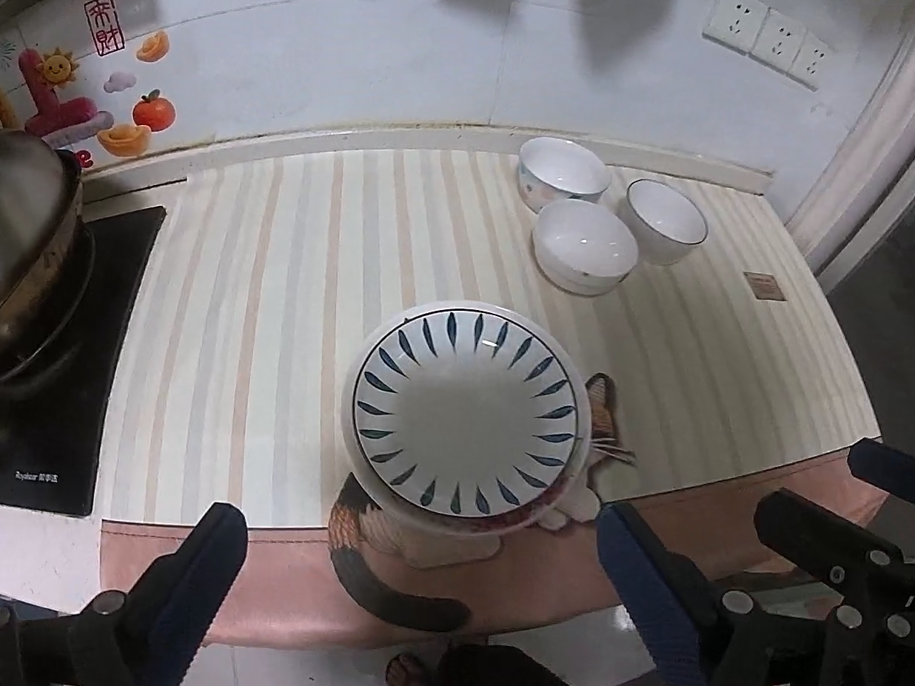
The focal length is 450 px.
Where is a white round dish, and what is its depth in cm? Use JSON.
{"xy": [463, 403], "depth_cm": 37.0}
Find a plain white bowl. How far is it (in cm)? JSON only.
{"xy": [583, 246], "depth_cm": 44.7}
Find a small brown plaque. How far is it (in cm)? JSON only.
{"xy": [764, 286], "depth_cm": 49.2}
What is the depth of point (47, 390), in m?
0.365
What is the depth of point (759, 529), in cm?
10.4
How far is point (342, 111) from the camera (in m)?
0.492
